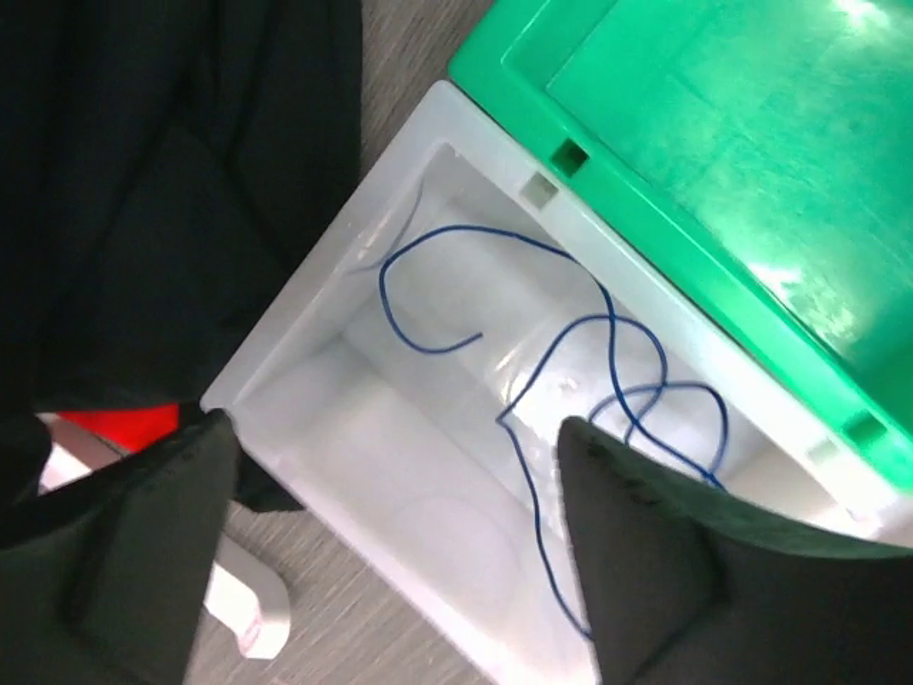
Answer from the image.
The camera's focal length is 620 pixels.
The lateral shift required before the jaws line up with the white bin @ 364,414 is 0.5in left.
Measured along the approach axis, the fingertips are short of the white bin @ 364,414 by 1.7in.
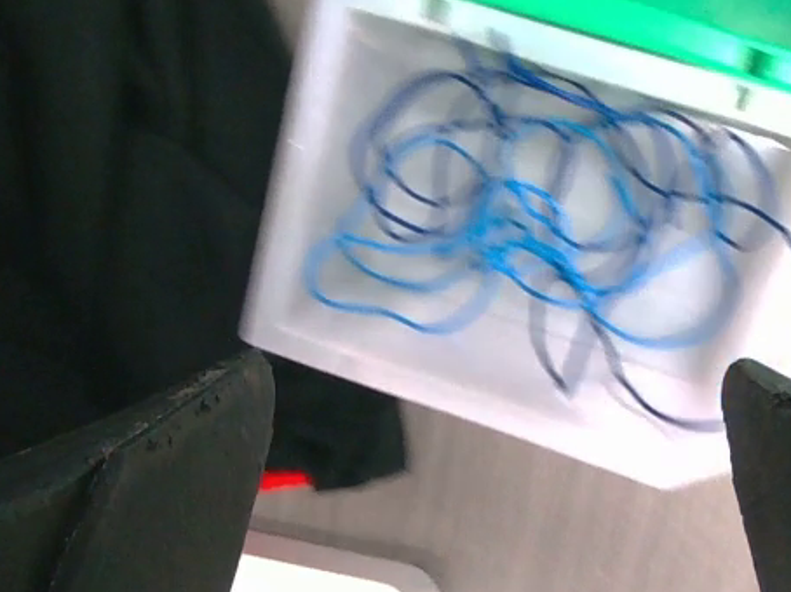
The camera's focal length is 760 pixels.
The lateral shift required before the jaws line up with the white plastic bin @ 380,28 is 1.4in left.
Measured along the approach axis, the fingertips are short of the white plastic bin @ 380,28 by 4.8in.
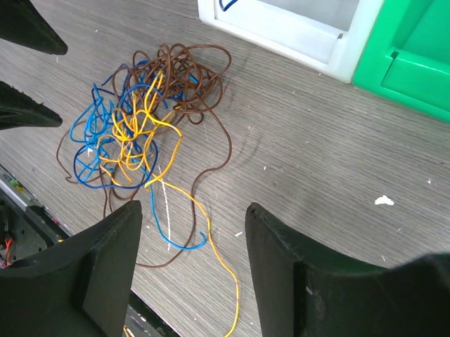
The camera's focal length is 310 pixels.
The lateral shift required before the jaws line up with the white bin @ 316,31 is 2.9in right.
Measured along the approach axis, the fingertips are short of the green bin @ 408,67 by 2.3in.
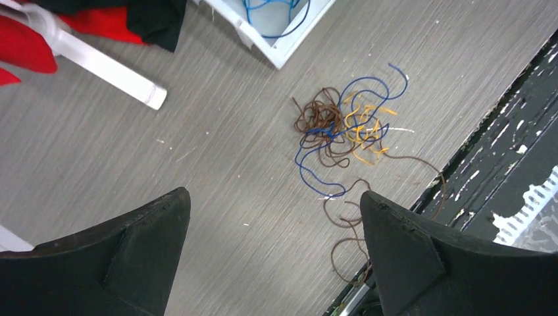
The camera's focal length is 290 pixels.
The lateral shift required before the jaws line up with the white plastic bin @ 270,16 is 0.3in left.
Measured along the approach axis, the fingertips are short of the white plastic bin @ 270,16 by 11.7in.
